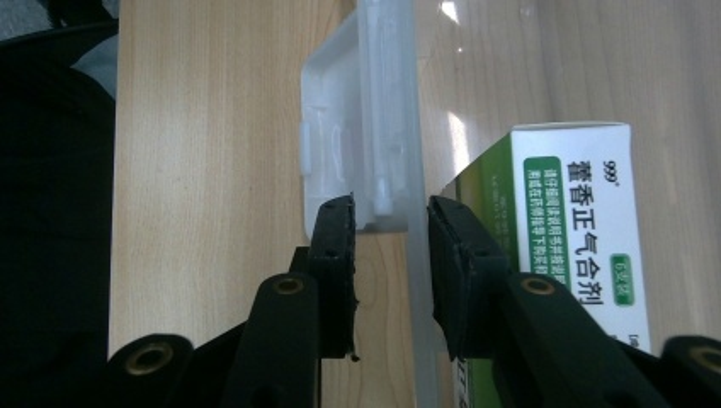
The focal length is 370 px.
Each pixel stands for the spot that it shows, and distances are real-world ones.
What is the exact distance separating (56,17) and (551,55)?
51.3 centimetres

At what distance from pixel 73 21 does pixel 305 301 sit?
515 mm

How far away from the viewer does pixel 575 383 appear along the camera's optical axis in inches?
1.87

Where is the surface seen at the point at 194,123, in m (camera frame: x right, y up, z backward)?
(-0.089, 0.043, -0.198)

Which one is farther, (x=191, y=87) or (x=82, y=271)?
(x=82, y=271)

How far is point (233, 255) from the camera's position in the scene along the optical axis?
0.188 m

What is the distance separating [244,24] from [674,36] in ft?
0.735

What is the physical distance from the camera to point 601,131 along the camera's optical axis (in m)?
0.090

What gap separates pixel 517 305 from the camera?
2.53 inches

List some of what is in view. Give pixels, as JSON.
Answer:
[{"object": "latch", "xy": [305, 148]}]

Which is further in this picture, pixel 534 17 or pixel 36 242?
pixel 36 242

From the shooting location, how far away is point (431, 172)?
7.35 inches

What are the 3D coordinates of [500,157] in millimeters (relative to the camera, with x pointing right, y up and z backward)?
(38, 12, -99)

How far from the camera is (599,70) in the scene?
7.34 inches

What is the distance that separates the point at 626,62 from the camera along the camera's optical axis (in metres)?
0.186

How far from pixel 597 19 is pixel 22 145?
35.8 cm

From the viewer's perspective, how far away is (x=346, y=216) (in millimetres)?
94

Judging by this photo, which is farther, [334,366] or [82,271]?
[82,271]
